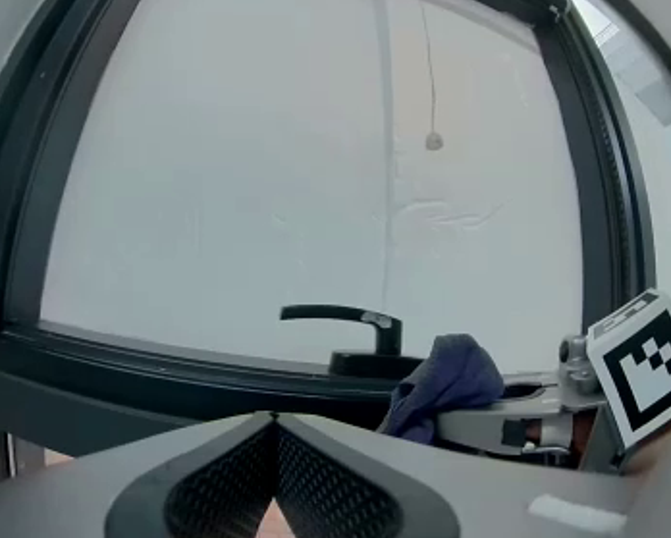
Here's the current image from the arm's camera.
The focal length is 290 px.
How far back from the lens is the surface at <213, 272>? Reply in plain English. Depth: 28.6 centimeters.
The surface at <357, 326> vs the surface at <378, 64>, which is nearer the lens? Reply in plain English. It's the surface at <357, 326>.
How far does the surface at <523, 176> lie from the point of view of this shot? Reply in plain English. 43.0 centimeters or so.
What's the distance to the surface at <461, 58> from the camera position? Reply in plain English. I'd estimate 43.4 centimeters.
Let me know the depth of the surface at <307, 351>. Reply in plain English. It's about 30.3 centimeters away.
Say whether the surface at <211, 346> is located less than 20 centimeters from the camera that shot this. Reply YES or NO. NO.
